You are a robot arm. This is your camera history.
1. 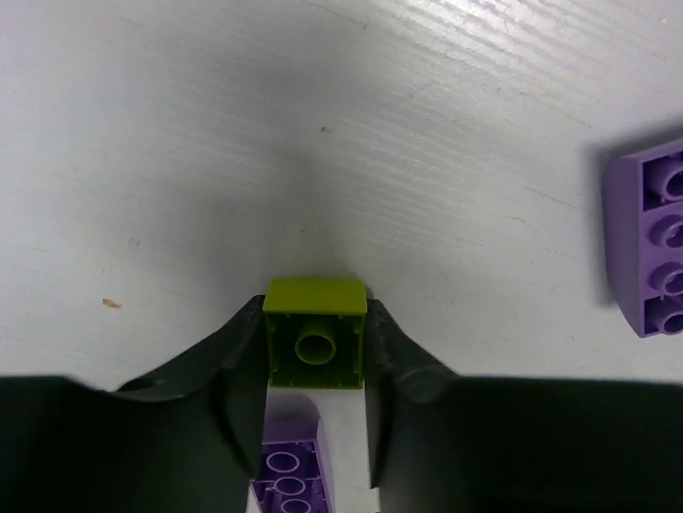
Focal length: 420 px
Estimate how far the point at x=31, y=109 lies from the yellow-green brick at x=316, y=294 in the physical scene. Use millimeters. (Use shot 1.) 100 mm
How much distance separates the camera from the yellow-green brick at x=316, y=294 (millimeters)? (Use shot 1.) 138 mm
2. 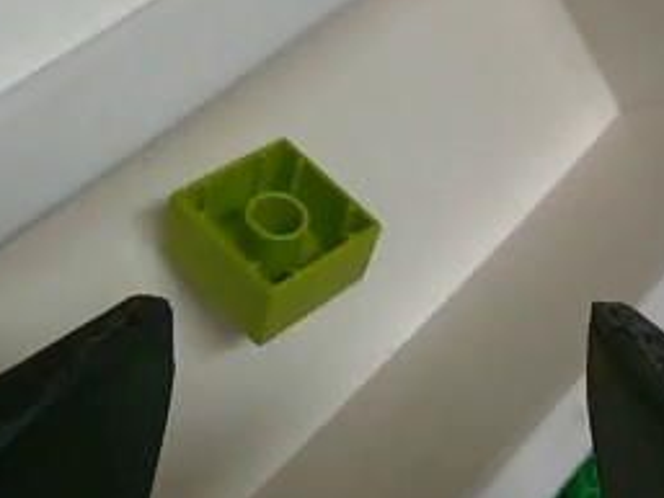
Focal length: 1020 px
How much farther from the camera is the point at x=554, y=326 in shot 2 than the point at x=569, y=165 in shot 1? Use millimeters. 100 mm
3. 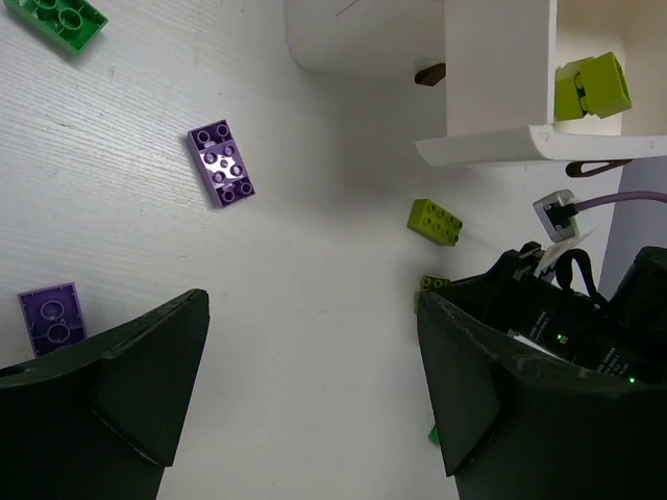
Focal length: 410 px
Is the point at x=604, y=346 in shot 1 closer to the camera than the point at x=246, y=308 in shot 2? yes
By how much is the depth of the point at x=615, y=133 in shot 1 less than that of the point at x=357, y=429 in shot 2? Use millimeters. 113 mm
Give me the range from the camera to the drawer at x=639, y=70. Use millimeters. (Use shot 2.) 283 mm
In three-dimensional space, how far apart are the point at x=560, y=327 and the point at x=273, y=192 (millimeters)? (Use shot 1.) 117 mm
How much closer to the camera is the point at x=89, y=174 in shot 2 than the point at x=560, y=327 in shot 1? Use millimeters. 23 mm
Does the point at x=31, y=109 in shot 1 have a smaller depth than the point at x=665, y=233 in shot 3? yes
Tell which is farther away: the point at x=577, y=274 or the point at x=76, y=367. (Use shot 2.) the point at x=577, y=274
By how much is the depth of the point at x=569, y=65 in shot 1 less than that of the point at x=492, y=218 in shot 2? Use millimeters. 161 mm
